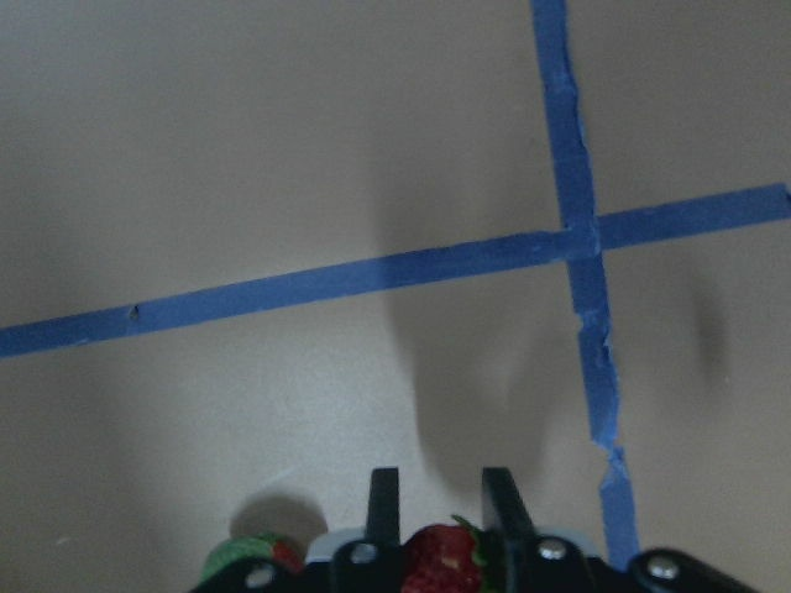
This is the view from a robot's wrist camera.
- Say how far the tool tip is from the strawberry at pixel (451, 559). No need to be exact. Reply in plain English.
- Straight-line range from the fingertips to the strawberry at pixel (451, 559): 3 cm.
